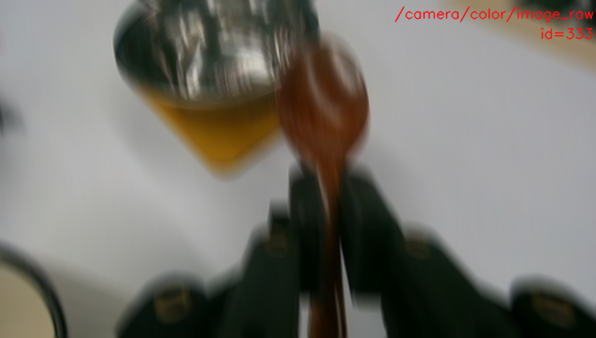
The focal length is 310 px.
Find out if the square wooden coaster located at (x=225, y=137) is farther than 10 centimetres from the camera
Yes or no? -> yes
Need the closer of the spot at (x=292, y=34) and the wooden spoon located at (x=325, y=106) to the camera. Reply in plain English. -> The wooden spoon located at (x=325, y=106), by the look of it.
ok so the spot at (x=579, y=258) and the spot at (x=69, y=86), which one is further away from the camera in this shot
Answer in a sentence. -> I think the spot at (x=69, y=86).
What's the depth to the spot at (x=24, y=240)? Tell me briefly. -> Around 18.2 centimetres.
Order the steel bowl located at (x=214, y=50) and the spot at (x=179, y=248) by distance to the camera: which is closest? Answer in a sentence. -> The spot at (x=179, y=248) is nearer.
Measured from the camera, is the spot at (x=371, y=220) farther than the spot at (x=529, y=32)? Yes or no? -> no
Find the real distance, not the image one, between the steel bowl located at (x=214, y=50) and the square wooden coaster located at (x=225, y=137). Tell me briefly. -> ~8.6 centimetres
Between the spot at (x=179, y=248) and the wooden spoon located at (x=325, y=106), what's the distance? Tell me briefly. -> Roughly 11.9 centimetres.
